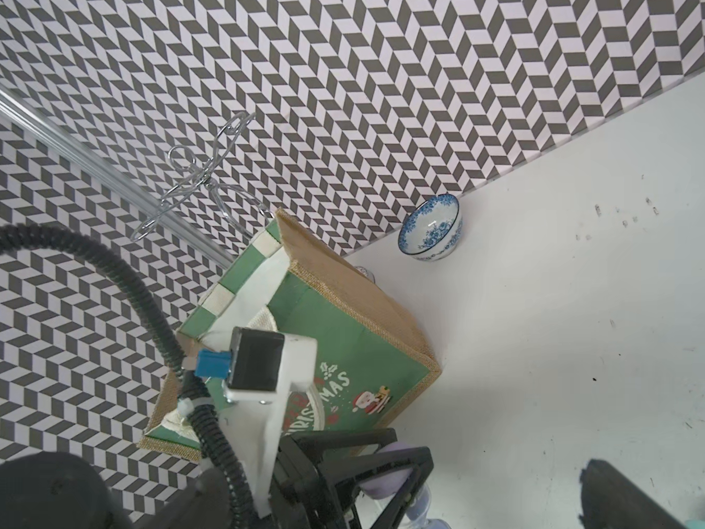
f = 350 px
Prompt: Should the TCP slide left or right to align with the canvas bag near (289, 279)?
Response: left

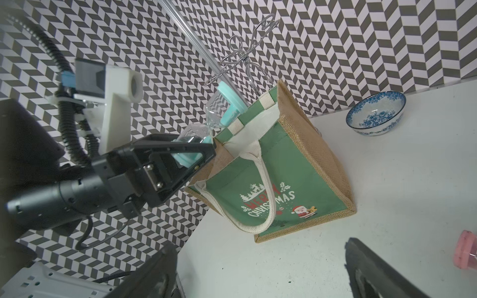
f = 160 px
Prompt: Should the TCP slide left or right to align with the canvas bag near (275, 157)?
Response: right

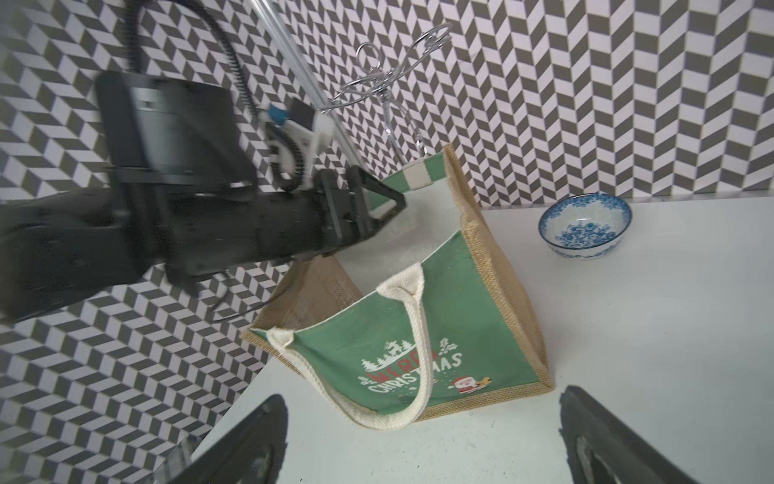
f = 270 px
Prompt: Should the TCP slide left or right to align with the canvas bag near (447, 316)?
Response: right

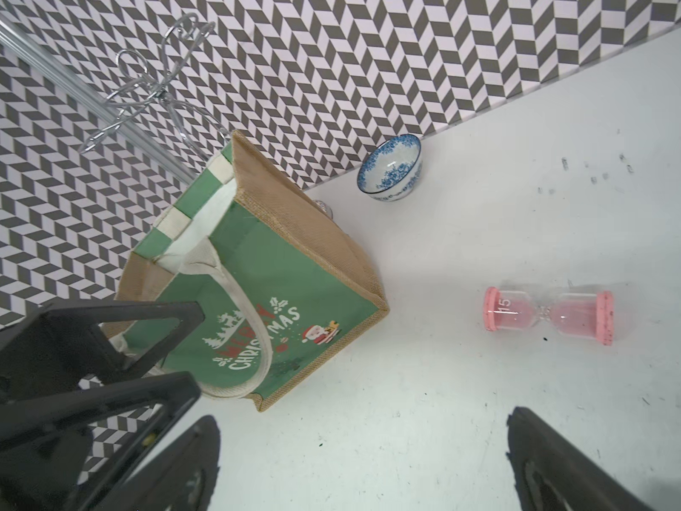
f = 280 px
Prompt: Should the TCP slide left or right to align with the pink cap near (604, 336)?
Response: right

